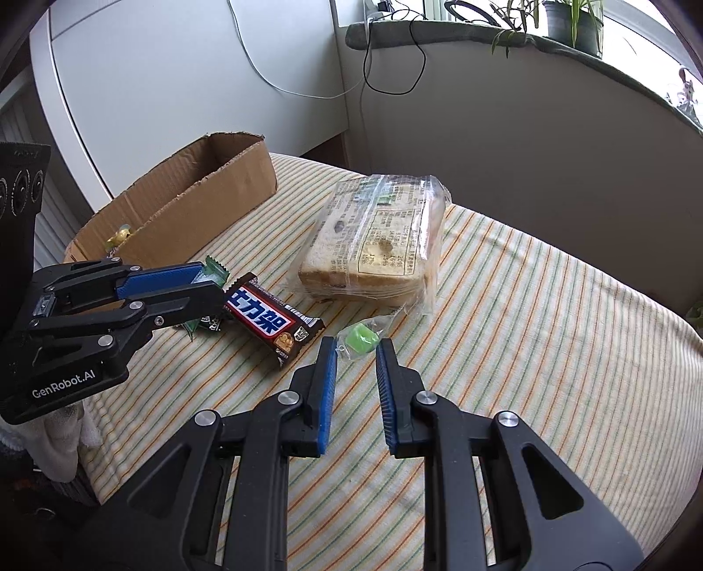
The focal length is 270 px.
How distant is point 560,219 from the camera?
46.8 cm

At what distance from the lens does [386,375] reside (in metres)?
0.092

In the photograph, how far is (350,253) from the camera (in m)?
0.155

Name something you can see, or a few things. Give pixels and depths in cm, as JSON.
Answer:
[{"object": "chocolate bar", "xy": [264, 323], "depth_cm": 15.5}, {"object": "small green candy", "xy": [361, 339], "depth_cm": 11.4}]

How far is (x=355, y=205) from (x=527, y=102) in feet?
1.548

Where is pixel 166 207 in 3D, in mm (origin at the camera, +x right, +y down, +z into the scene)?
(-151, -57, 177)

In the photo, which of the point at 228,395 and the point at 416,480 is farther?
the point at 228,395

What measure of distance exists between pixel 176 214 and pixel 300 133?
502mm

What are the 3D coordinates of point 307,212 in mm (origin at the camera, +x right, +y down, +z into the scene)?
(-43, -62, 248)

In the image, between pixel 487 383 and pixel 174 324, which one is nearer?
pixel 174 324

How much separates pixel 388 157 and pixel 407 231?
61.8 cm

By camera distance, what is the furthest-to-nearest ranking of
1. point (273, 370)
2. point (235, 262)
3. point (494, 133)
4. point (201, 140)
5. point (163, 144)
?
1. point (494, 133)
2. point (163, 144)
3. point (201, 140)
4. point (235, 262)
5. point (273, 370)

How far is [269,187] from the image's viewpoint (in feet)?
0.865

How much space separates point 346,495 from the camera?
104 millimetres

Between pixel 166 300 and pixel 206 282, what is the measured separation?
24mm

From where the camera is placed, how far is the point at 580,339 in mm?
134

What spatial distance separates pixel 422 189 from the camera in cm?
18.2

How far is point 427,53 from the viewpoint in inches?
16.27
